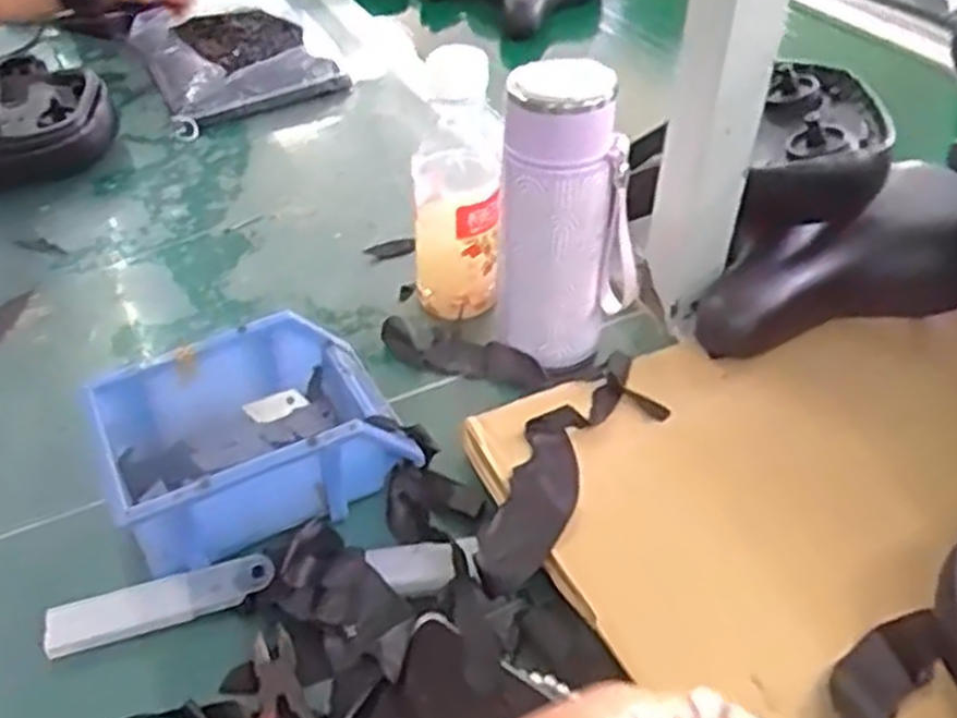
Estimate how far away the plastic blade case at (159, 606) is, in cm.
48.6
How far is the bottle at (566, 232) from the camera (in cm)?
57.1
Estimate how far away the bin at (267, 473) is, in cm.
54.6
